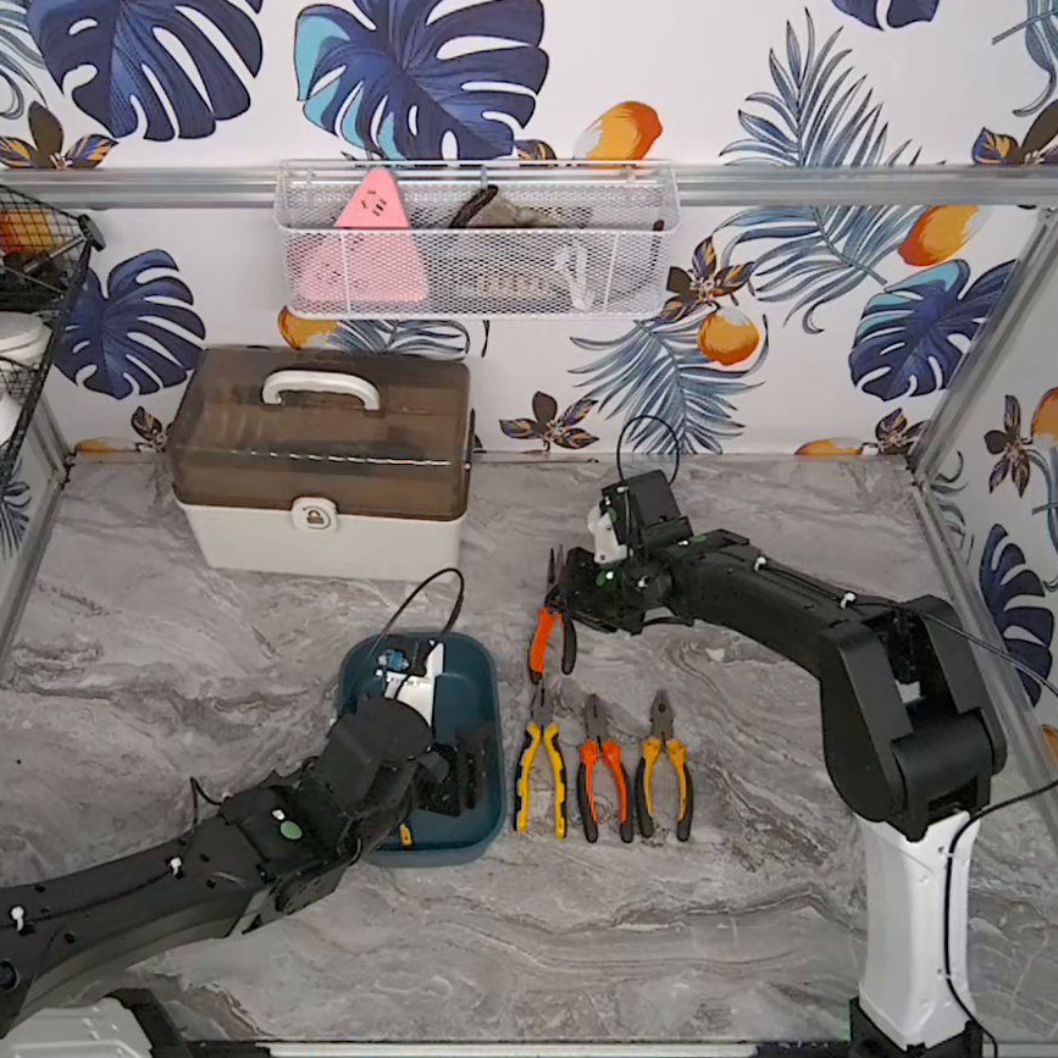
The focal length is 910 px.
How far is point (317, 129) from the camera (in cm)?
91.6
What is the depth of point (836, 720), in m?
0.587
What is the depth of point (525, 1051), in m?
0.785
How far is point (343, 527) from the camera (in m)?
1.002
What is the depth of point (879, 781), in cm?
56.4
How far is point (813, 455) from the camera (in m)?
1.257
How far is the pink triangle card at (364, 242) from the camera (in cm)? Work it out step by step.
Real size ≈ 12.1 cm
Opposite edges: (364, 179), (364, 305)
Apparent size = 305 - 179 = 126 px
Depth = focal length * real size / apparent size = 910 * 12.1 / 126 = 87.4 cm
